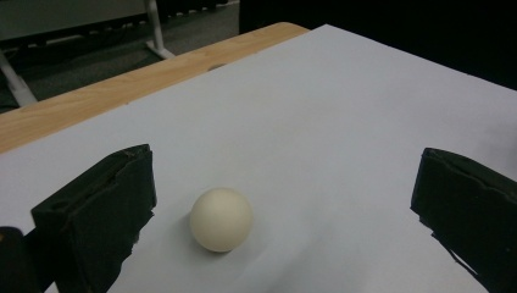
The width across the small cream-coloured ball works out to 3.9 centimeters.
